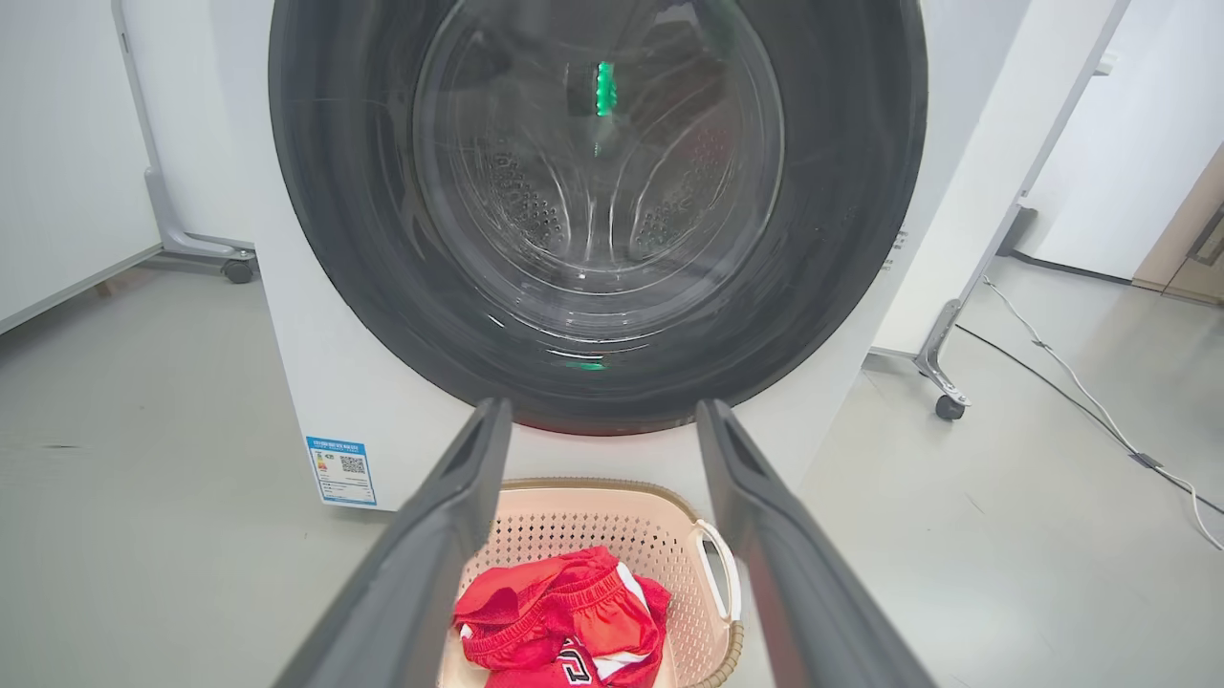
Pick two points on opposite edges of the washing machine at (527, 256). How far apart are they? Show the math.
Real size ~ 53.7 cm
Edges: (259, 256), (889, 256)
Size in pixels = 889 - 259 = 630 px
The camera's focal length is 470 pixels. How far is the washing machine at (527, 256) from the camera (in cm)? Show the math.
Distance = focal length * real size / size in pixels = 470 * 53.7 / 630 = 40.1 cm
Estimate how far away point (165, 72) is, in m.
0.80
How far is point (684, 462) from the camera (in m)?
0.52
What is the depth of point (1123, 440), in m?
1.18
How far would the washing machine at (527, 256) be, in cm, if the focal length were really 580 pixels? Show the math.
Distance = focal length * real size / size in pixels = 580 * 53.7 / 630 = 49.4 cm
